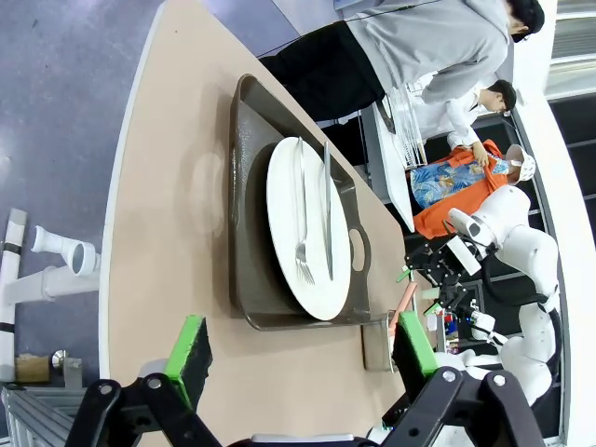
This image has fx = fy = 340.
What's the camera depth reading for the surface at x=169, y=30 (meters)? -> 0.294 meters
Depth estimate for the surface at x=489, y=250, please. Measure in meters. -> 0.617 meters
distance from camera to the surface at x=148, y=12 (meters)? -> 1.388 meters
How far are the surface at x=489, y=250 and the surface at x=148, y=12 from each other (meters)? -> 1.827 meters
Can you tell how far the surface at x=324, y=409 is from the camera (meters)? -> 0.435 meters
what is distance of the surface at x=116, y=320 to the camera
Measure in meters. -> 0.201 meters
what depth is the surface at x=589, y=232 at
Measure in meters. -> 3.353 meters
Less than 2 meters from the camera: is that where the surface at x=577, y=210 is? (Y/N) -> N
